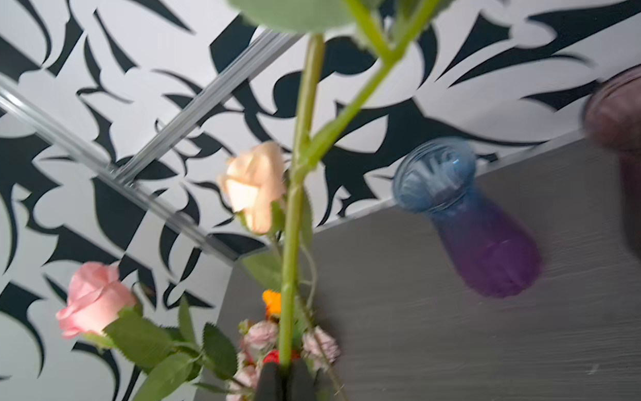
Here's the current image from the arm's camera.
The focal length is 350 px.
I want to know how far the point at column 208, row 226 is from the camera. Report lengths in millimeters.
1005 mm.
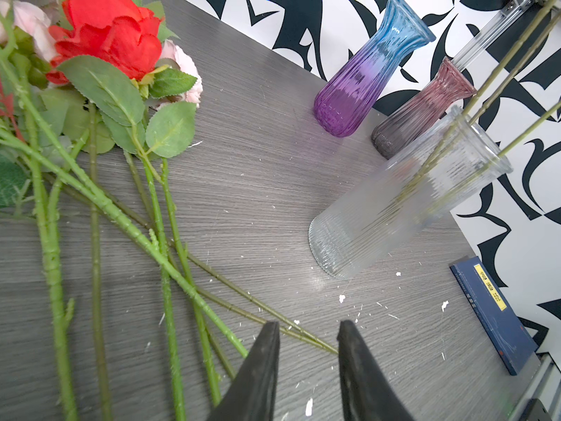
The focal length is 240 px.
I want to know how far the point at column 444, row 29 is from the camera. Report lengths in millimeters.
595 mm.
